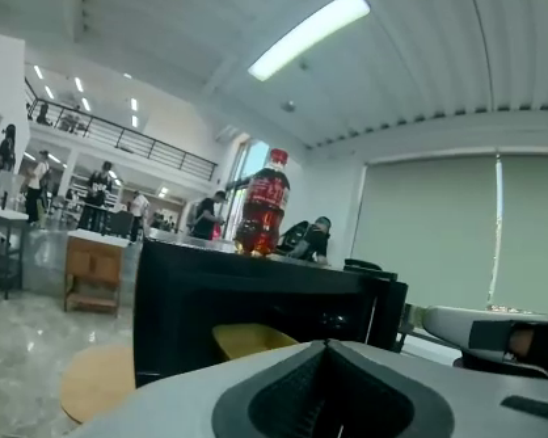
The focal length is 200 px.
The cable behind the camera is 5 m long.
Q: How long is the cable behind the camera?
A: 5 m
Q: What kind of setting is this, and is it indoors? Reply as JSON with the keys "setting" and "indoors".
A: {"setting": "large room with a high ceiling and an upper level", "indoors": true}
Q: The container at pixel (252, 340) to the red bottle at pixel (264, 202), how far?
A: It comes to 0.24 m.
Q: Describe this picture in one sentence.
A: A bottle of dark drink with a red cap and label stands by a black piece of furniture in a bright, high-ceilinged room with several people in the background.
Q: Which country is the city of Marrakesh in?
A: Marrakesh is in Morocco.
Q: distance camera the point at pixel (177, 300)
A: 0.15 m.
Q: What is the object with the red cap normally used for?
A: It is used for holding a drink.
